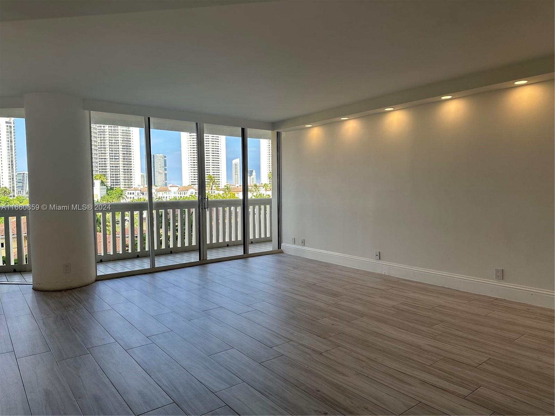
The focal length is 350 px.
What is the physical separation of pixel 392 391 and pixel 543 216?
8.81 ft

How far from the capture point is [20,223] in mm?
5457

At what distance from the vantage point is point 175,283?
465cm

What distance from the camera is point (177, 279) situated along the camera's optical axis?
4.90 m

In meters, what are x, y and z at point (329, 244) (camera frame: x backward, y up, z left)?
(-5.89, -0.62, -0.87)

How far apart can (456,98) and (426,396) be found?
3475 millimetres

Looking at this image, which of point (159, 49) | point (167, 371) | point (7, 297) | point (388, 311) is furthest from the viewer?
point (7, 297)

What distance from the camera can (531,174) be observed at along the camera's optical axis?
363 centimetres

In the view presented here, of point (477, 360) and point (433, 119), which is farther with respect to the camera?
point (433, 119)

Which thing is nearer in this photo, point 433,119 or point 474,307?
point 474,307

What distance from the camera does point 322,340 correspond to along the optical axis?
285 cm

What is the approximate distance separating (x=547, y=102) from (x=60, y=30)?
440 centimetres

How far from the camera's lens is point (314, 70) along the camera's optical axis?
140 inches

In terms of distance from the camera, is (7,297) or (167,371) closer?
(167,371)

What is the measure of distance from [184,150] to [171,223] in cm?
119

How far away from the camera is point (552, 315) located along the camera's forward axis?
131 inches

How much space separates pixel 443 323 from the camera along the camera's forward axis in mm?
3176

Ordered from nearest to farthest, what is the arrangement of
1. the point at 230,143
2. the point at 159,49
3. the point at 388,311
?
the point at 159,49 → the point at 388,311 → the point at 230,143

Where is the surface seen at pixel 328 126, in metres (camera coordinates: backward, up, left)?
(-5.82, 1.36, -0.85)

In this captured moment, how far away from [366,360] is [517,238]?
2.42 m

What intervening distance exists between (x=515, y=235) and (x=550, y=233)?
306 mm

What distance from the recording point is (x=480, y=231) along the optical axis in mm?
4027

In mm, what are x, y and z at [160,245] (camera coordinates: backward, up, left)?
(-5570, -594, 1866)
